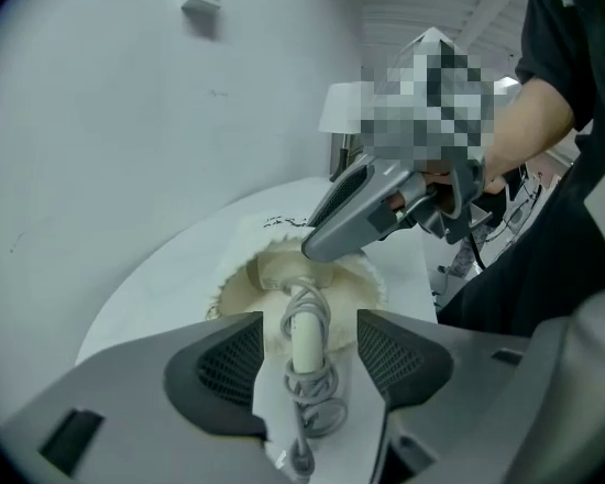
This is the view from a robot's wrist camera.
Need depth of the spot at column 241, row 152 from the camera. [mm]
Looks like 458 millimetres.

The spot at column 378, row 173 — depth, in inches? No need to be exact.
Roughly 4 inches.

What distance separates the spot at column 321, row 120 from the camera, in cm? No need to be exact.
Maybe 50 centimetres.

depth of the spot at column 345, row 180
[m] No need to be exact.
Roughly 0.15 metres.

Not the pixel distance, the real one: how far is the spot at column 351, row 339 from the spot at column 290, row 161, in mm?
Around 728 millimetres, point to point.

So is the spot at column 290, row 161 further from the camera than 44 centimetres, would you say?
yep

